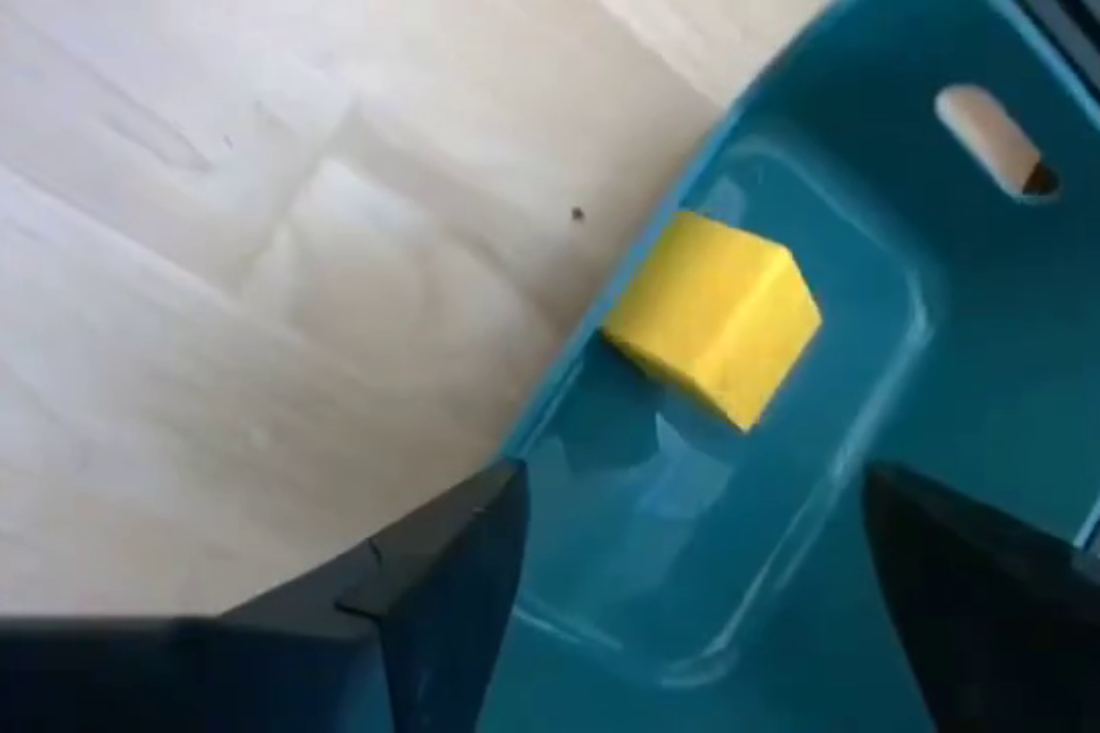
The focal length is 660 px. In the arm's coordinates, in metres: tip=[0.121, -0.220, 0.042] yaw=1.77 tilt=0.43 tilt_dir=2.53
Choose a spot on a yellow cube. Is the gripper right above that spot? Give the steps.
Yellow cube: at (716, 316)
Going straight down, the gripper lands at: (615, 433)
Error right in the image ≈ 0.012 m
Error up in the image ≈ 0.027 m
Image right, in the arm's axes = (cos(yaw), sin(yaw)) = (cos(1.77), sin(1.77)) = (-0.198, 0.980)
Image up, in the arm's axes = (-sin(yaw), cos(yaw)) = (-0.980, -0.198)
Move = error right × image right + error up × image up = 0.012 × (-0.198, 0.980) + 0.027 × (-0.980, -0.198) = (-0.029, 0.006) m
Target = tip + move = (0.121, -0.220) + (-0.029, 0.006) = (0.092, -0.214) m
Length of the move = √((-0.029)² + 0.006²) = 0.030 m
Lined up (within 0.02 m)? 0.030 ≥ 0.02, so no
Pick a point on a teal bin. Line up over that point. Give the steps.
Teal bin: at (1037, 306)
Going straight down, the gripper lands at: (615, 433)
Error right in the image ≈ 0.095 m
Error up in the image ≈ 0.030 m
Image right, in the arm's axes = (cos(yaw), sin(yaw)) = (cos(1.77), sin(1.77)) = (-0.198, 0.980)
Image up, in the arm's axes = (-sin(yaw), cos(yaw)) = (-0.980, -0.198)
Move = error right × image right + error up × image up = 0.095 × (-0.198, 0.980) + 0.030 × (-0.980, -0.198) = (-0.048, 0.087) m
Target = tip + move = (0.121, -0.220) + (-0.048, 0.087) = (0.073, -0.133) m
Length of the move = √((-0.048)² + 0.087²) = 0.099 m
Lined up before the move (within 0.02 m)? 0.099 ≥ 0.02, so no
